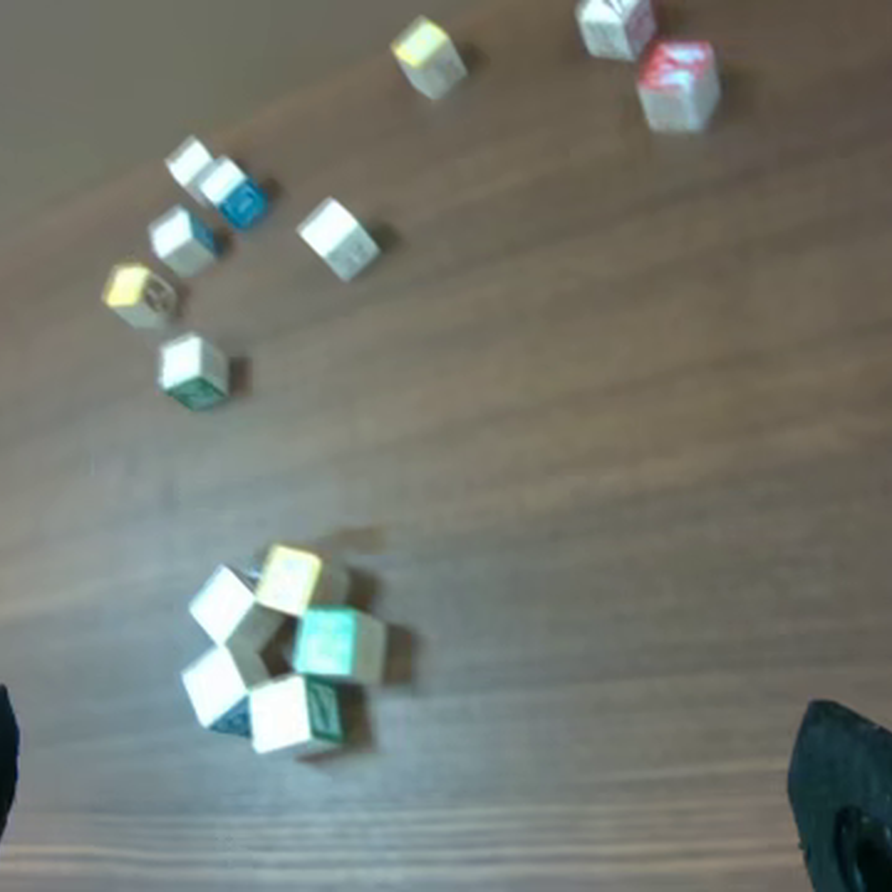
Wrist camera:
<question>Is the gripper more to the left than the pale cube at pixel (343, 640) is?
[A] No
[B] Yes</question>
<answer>[A] No</answer>
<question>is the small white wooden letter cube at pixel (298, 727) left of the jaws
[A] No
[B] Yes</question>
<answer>[B] Yes</answer>
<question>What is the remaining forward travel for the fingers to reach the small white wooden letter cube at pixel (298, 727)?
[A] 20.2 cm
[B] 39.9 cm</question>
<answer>[A] 20.2 cm</answer>
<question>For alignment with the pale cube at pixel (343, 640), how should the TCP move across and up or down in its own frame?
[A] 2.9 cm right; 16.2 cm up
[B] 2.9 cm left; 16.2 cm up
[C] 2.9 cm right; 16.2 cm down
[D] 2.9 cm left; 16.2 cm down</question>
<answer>[D] 2.9 cm left; 16.2 cm down</answer>
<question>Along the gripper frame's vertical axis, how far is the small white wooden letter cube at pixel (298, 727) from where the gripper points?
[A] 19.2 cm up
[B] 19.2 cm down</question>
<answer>[B] 19.2 cm down</answer>
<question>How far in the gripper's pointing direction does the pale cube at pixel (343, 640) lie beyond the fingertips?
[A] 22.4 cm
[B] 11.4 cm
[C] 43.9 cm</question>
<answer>[A] 22.4 cm</answer>
